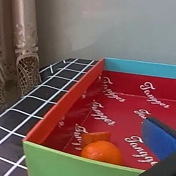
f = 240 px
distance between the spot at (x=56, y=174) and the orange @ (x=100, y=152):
4.6 cm
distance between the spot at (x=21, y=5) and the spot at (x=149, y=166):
46.5 cm
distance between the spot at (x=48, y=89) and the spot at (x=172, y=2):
34.6 cm
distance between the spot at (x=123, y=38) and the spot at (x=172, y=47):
12.4 cm
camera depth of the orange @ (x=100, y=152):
20.4 cm
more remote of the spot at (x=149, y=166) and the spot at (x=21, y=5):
The spot at (x=21, y=5)
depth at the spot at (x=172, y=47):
54.3 cm
